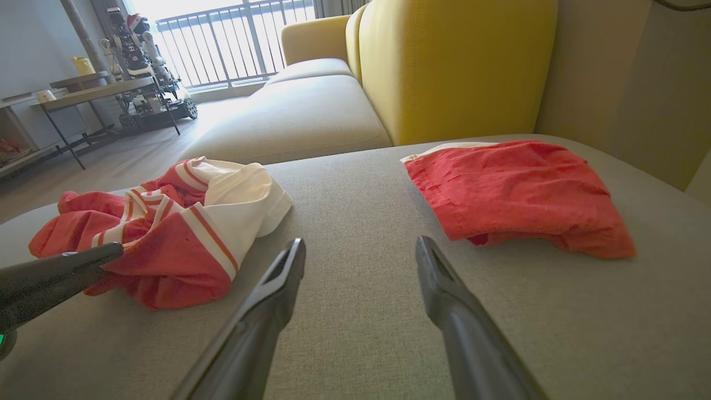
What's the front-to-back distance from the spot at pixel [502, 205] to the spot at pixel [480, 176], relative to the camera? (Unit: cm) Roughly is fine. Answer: 4
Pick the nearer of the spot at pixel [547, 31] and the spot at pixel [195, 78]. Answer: spot at pixel [547, 31]
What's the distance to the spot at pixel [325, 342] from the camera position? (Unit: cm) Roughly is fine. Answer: 19
